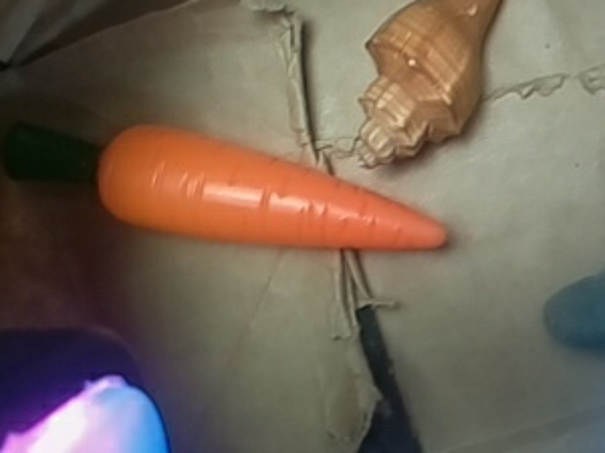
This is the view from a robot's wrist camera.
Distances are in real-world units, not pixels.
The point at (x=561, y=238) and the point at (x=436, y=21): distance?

7.0 cm

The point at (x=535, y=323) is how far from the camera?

18.4 cm

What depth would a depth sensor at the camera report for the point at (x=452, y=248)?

18.8 cm

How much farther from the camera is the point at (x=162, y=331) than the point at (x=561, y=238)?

2.8 cm

